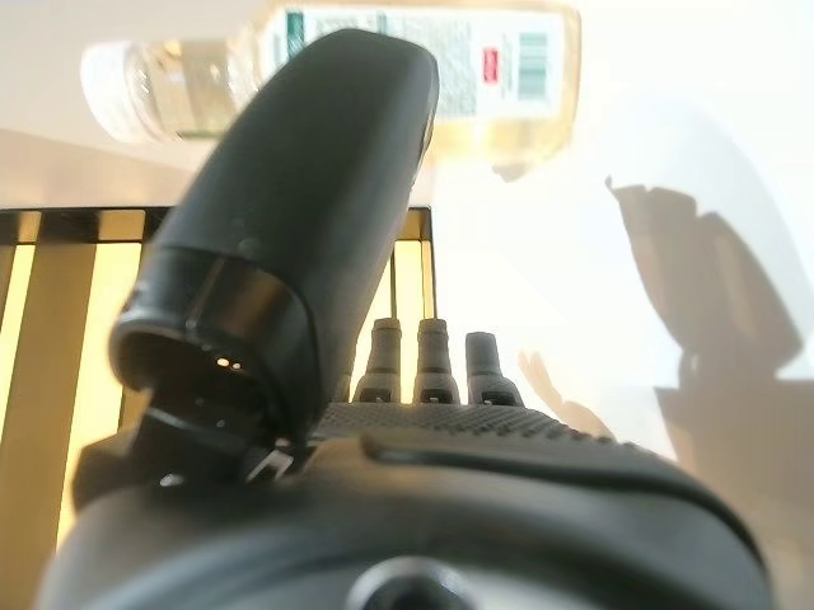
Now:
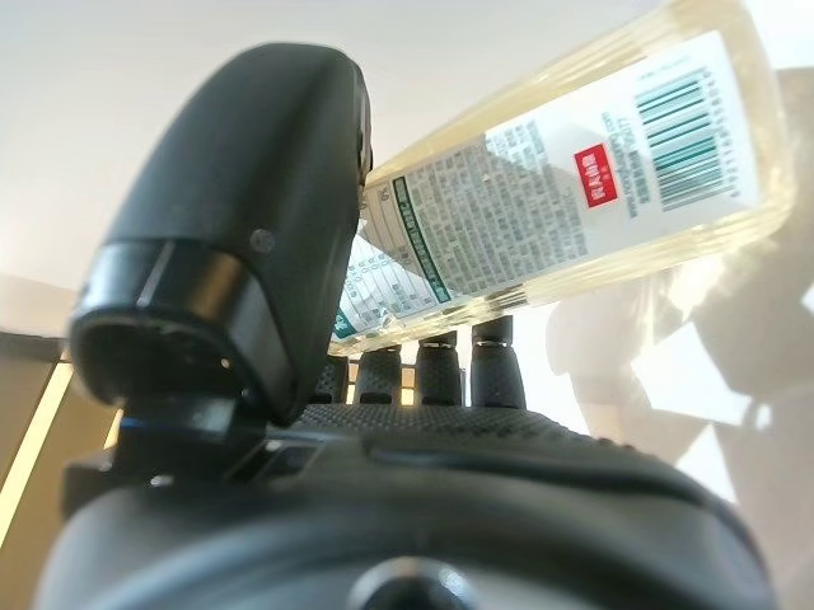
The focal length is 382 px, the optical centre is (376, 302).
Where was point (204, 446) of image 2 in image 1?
on the gripper
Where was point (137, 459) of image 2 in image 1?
on the gripper
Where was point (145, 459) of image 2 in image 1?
on the gripper
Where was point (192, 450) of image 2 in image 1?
on the gripper
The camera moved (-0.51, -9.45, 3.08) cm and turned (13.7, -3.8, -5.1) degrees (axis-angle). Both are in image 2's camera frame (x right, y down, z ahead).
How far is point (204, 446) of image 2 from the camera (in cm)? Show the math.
Match in image 1: it moves with the camera, so can't triangulate
Estimated depth ~ 5.0 cm
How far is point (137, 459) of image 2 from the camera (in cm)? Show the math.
Match in image 1: it moves with the camera, so can't triangulate
Estimated depth ~ 5.1 cm
